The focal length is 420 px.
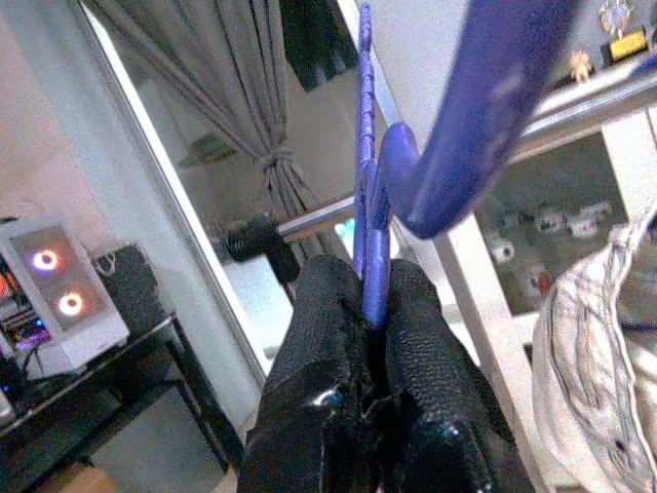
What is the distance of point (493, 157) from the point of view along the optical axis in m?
0.052

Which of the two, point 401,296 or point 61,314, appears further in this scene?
point 61,314

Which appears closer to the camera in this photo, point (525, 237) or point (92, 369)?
point (525, 237)

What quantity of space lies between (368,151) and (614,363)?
0.917 ft

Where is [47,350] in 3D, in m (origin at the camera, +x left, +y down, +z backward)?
(0.813, 0.308, -1.190)

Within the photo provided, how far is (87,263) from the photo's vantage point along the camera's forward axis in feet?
4.149

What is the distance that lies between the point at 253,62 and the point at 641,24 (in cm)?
90.7

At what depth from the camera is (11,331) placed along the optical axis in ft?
4.213

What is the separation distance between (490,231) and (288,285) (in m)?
0.640

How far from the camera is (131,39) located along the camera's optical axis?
117.8 centimetres

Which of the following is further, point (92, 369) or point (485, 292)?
point (92, 369)

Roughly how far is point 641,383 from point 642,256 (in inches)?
3.73

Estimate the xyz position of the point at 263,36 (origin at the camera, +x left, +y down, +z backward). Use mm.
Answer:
(181, -568, -1127)

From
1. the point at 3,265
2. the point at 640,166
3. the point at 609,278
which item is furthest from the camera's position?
the point at 3,265

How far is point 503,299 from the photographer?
877 mm

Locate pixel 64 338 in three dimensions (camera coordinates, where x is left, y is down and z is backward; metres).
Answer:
(0.745, 0.265, -1.158)

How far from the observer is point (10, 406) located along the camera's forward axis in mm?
1120

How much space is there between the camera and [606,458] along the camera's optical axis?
317 millimetres

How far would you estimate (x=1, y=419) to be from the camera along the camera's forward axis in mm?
1062

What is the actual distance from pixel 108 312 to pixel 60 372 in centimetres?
20.3

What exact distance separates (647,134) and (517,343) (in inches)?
18.24

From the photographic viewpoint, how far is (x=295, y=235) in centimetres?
35.5

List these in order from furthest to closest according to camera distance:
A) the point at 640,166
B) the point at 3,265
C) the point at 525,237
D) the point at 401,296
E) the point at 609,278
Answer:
1. the point at 3,265
2. the point at 525,237
3. the point at 640,166
4. the point at 609,278
5. the point at 401,296
